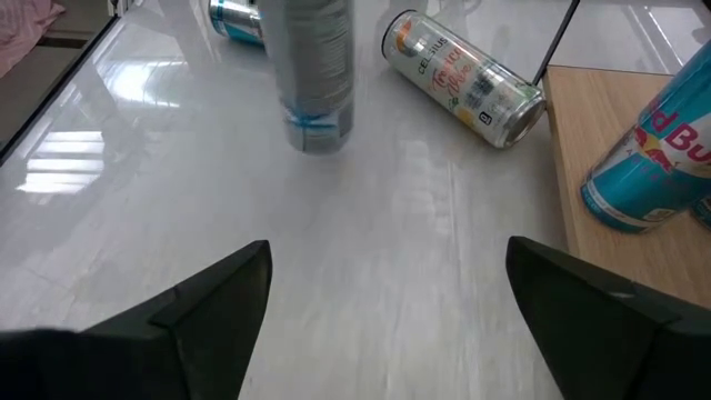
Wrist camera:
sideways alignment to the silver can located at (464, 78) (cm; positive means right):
8.3
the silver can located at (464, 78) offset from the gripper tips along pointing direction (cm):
22.2
